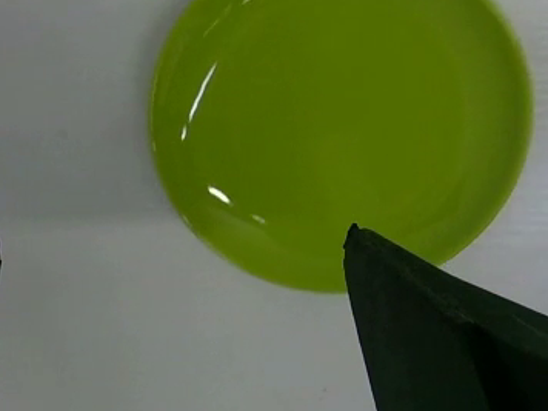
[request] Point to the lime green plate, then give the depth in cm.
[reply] 345,110, 25.4 cm
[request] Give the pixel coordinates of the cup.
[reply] no cup in this image
